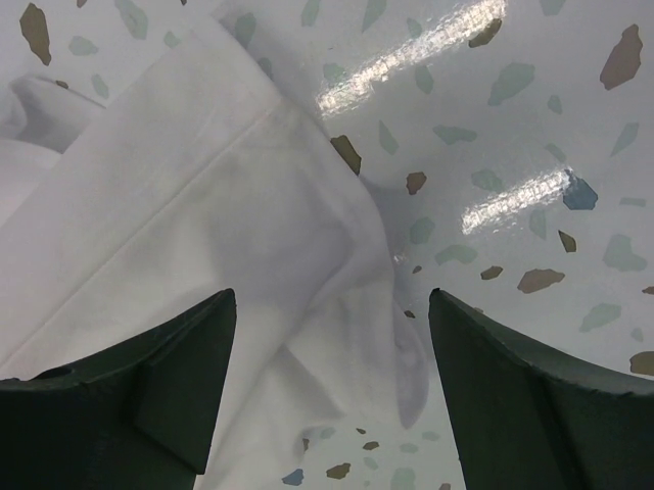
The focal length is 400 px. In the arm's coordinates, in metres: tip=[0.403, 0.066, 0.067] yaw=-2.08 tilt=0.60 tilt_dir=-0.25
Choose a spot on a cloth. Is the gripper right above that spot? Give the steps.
Cloth: at (200, 188)
Going straight down, the gripper lands at: (351, 256)
Gap right in the image ~ -0.072 m
Gap up in the image ~ 0.033 m
Image right, in the arm's axes = (cos(yaw), sin(yaw)) = (cos(-2.08), sin(-2.08)) = (-0.487, -0.873)
Image up, in the arm's axes = (-sin(yaw), cos(yaw)) = (0.873, -0.487)
Move = gap right * image right + gap up * image up = -0.072 * (-0.487, -0.873) + 0.033 * (0.873, -0.487) = (0.064, 0.047) m
Target = tip + move = (0.403, 0.066) + (0.064, 0.047) = (0.467, 0.113) m
Length of the move = sqrt(0.064**2 + 0.047**2) = 0.079 m
Lined up (within 0.02 m)? 0.079 >= 0.02, so no
